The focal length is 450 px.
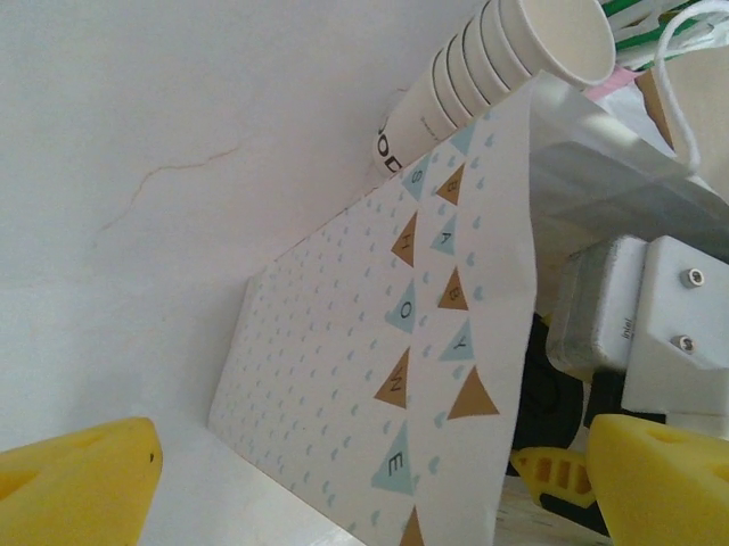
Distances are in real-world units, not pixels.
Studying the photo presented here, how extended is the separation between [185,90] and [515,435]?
0.330 meters

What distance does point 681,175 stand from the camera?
14.4 cm

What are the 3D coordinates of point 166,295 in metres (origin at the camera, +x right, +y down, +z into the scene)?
(-0.136, 0.016, 0.306)

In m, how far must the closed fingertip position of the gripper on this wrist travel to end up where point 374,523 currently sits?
0.028

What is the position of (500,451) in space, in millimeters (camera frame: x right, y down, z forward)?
(25, 33, 82)

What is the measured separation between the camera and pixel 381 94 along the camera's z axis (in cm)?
43.7

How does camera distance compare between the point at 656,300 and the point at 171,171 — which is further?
the point at 171,171

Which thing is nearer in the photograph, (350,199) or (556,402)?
(556,402)

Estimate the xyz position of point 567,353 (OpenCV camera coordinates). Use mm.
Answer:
(58, 23, 128)

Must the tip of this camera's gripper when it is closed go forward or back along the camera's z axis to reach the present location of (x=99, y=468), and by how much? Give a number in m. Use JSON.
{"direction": "back", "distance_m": 0.018}

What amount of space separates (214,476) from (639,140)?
0.301m

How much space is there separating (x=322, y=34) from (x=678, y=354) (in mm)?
408

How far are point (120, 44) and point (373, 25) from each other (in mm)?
241

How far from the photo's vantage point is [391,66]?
0.451m

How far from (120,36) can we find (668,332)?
38.6cm

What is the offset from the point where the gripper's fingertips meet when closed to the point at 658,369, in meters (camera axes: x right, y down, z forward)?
(0.075, -0.010, 0.022)

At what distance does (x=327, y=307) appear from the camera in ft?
0.588

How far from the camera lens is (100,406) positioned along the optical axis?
0.899ft

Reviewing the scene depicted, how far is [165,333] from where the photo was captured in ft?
0.985

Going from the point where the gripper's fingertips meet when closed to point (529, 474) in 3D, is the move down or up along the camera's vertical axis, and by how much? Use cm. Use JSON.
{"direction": "down", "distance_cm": 5.5}

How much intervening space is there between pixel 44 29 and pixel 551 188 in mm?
349

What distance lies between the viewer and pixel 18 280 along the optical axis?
0.878 ft

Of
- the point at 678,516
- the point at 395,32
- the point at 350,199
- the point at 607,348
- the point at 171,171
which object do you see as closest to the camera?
the point at 678,516

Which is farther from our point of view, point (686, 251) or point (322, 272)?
point (322, 272)

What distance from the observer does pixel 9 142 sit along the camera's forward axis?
0.921 ft

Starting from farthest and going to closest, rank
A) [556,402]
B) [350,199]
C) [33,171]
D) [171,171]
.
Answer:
[350,199] → [171,171] → [33,171] → [556,402]

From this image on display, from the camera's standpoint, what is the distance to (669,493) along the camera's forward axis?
0.069 meters
